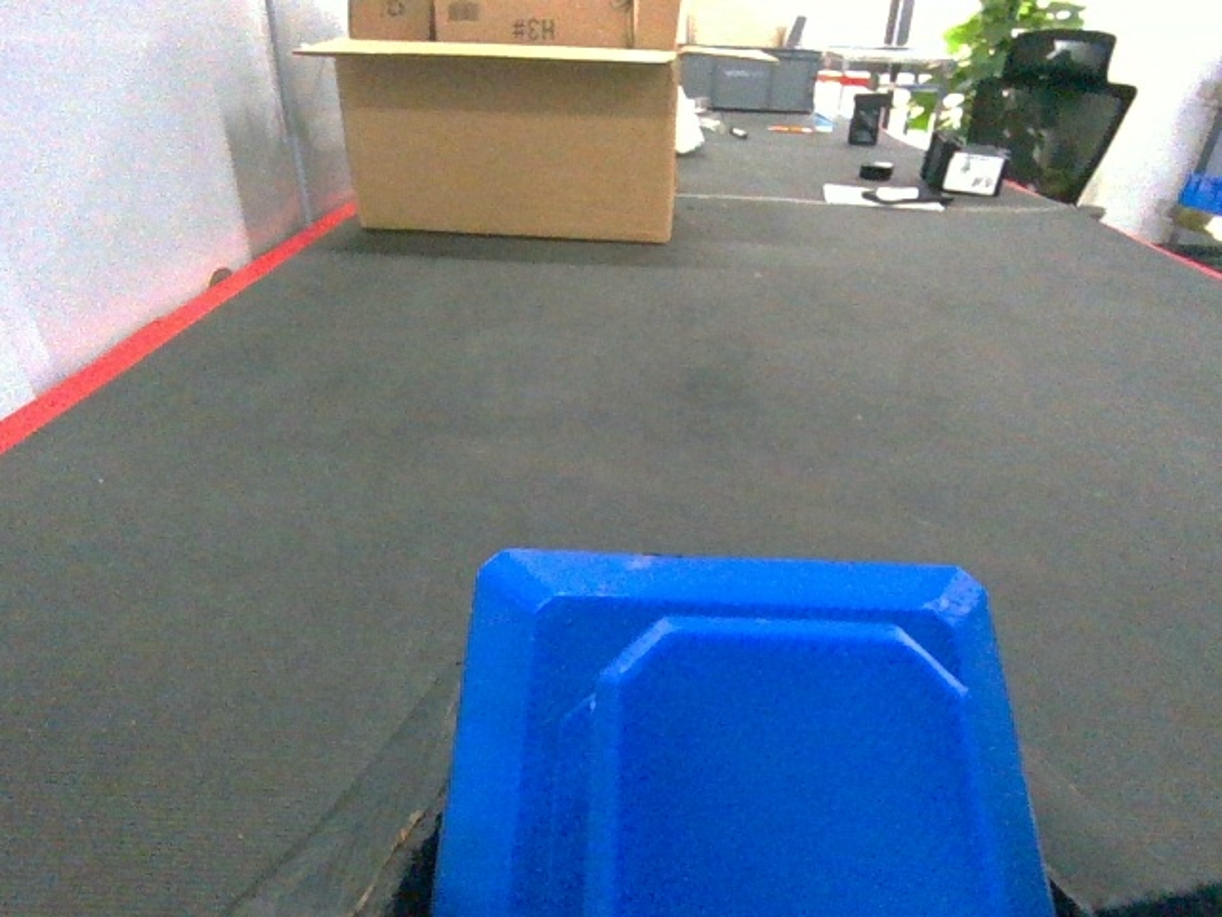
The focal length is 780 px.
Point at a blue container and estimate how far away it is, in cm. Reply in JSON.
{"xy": [697, 736], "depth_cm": 6.1}
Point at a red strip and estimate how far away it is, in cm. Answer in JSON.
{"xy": [128, 352], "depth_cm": 75.6}
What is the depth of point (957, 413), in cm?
67.7
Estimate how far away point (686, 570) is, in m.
0.069
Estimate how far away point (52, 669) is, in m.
0.387
